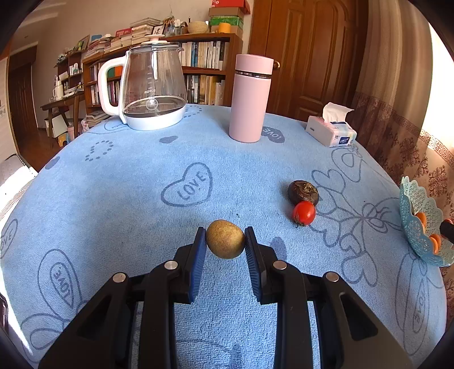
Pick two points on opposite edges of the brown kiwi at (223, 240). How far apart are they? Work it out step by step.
Physical span ≈ 2.5 cm
Endpoints: (214, 255), (235, 224)
Apparent span = √((235 - 214)² + (255 - 224)²) = 37 px
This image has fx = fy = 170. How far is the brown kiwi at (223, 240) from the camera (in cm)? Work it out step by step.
Depth = focal length × physical span / apparent span = 170 × 2.5 / 37 = 11.5 cm
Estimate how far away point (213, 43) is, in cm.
83.8
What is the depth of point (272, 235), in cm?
16.9
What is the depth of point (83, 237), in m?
0.131
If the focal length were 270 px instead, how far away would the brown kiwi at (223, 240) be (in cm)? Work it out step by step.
Depth = focal length × physical span / apparent span = 270 × 2.5 / 37 = 18.2 cm
